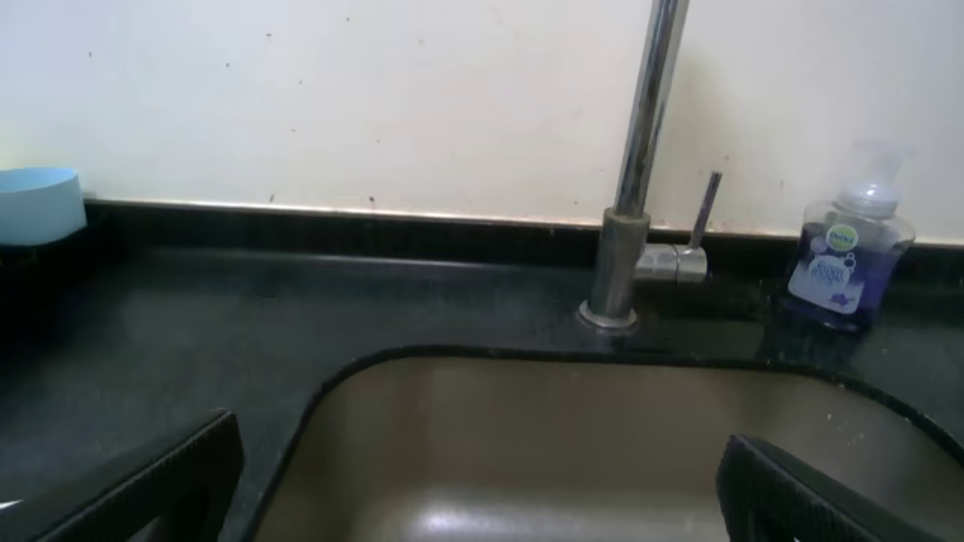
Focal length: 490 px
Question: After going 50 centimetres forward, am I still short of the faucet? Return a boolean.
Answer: false

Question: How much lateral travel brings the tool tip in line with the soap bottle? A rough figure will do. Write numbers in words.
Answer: right twenty-seven centimetres

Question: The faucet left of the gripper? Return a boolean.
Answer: false

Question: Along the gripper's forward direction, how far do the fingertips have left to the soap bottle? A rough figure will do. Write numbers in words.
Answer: twenty-eight centimetres

